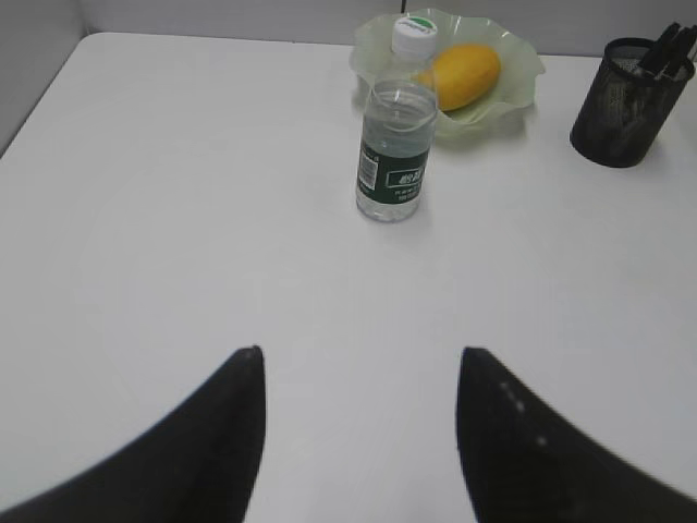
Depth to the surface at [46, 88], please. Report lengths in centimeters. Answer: Roughly 58.6cm from the viewpoint.
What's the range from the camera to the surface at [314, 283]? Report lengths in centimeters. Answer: About 43.2cm from the camera.
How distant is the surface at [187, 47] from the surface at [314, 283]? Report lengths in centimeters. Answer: I'd say 39.9cm.
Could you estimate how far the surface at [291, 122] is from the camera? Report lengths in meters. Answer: Roughly 0.576m from the viewpoint.
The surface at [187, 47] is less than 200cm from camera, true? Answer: Yes.
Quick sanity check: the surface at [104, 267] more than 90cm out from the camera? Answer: No.
